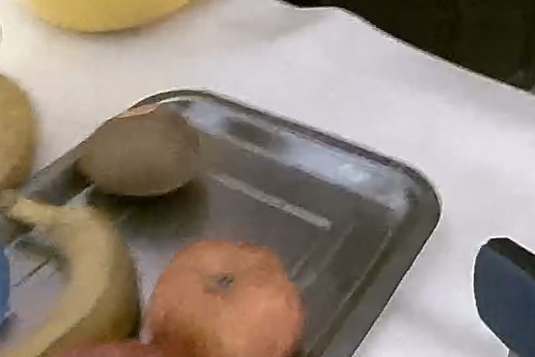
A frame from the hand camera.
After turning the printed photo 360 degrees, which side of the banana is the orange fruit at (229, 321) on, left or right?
right

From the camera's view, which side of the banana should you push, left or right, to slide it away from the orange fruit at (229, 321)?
right

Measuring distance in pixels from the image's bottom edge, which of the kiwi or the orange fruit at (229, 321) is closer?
the orange fruit

